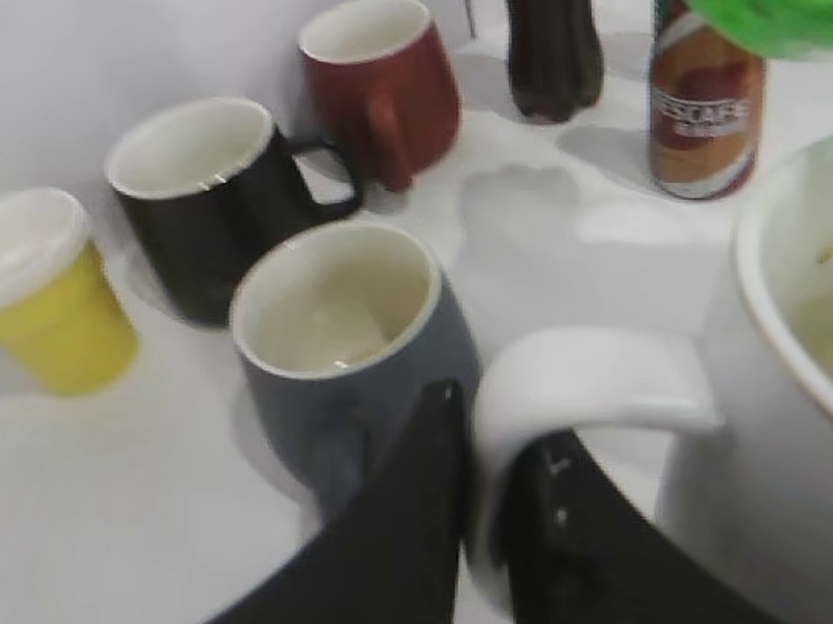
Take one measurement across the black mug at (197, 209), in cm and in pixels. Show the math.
Actual size ≈ 8.9 cm
Opposite edges: (145, 255), (284, 136)
Size in the image = sqrt((284 - 145)^2 + (255 - 136)^2) = 183 px
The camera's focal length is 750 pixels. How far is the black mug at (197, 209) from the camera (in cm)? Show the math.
Depth = focal length * actual size / size in the image = 750 * 8.9 / 183 = 36.5 cm
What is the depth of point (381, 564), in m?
0.071
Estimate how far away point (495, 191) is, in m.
0.441
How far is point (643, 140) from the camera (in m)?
0.453
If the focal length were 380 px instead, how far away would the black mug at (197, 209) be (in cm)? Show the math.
Depth = focal length * actual size / size in the image = 380 * 8.9 / 183 = 18.5 cm
